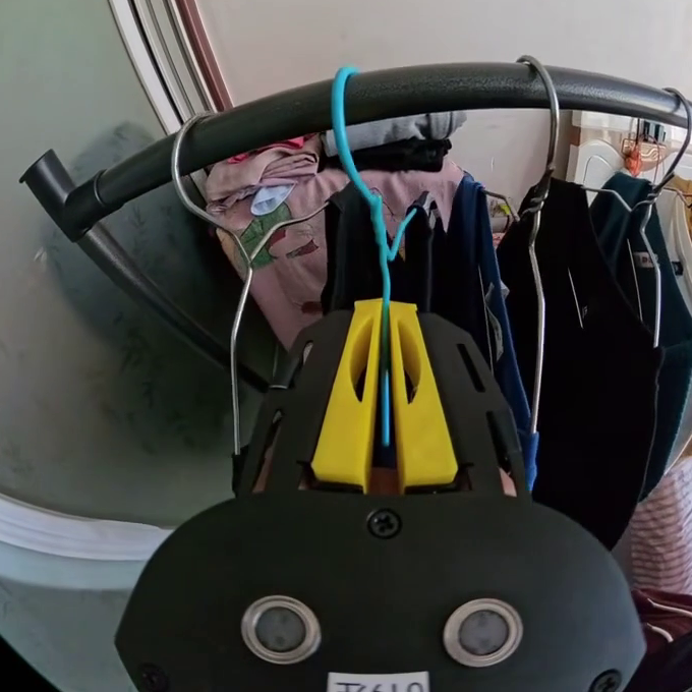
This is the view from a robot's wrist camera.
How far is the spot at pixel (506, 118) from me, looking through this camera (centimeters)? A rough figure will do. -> The camera is 56 centimeters from the spot at pixel (506, 118).
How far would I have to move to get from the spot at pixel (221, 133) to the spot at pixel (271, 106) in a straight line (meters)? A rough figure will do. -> Around 0.02 meters, point to point.
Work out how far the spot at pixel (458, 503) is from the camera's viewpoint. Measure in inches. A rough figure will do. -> Close to 2 inches.
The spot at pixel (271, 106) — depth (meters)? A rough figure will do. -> It's roughly 0.08 meters from the lens.
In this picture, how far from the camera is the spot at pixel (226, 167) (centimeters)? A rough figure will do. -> Maybe 46 centimeters.
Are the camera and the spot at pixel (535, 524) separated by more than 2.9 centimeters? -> yes
